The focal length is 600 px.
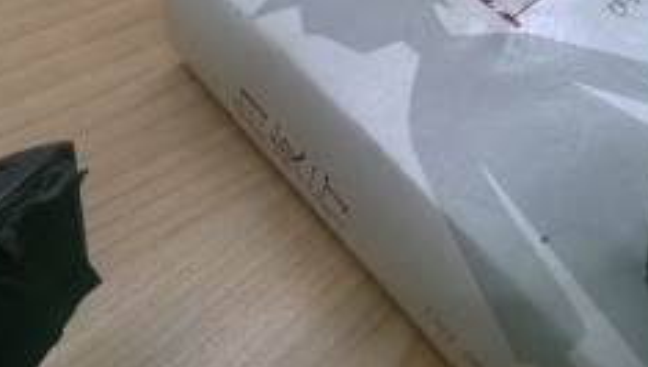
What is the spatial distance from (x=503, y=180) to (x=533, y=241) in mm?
12

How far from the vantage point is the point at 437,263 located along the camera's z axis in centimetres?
11.4

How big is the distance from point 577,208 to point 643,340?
0.03 metres

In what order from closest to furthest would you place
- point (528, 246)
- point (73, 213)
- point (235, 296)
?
point (73, 213) < point (528, 246) < point (235, 296)

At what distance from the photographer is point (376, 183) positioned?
0.12 meters

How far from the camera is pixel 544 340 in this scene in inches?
4.06

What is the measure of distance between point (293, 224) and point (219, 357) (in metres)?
0.04

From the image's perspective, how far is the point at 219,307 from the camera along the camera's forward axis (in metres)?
0.13

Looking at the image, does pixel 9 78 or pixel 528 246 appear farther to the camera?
pixel 9 78

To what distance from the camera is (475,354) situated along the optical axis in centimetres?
11.7

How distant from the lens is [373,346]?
132 mm

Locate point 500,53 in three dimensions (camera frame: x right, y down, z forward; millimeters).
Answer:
(37, -27, 125)

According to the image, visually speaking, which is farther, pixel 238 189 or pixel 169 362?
pixel 238 189

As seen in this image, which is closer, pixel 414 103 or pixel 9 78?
pixel 414 103

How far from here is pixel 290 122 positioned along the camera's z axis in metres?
0.13

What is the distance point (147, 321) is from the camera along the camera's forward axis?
0.13 meters

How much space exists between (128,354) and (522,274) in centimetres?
7.7

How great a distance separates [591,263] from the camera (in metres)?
0.10

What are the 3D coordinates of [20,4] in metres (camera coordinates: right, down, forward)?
(-0.089, -0.052, 0.167)

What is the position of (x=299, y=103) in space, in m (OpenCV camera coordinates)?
(-0.005, -0.017, 0.123)

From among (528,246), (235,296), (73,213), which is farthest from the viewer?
(235,296)

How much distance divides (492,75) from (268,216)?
6.0 cm

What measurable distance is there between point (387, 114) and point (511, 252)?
34 mm
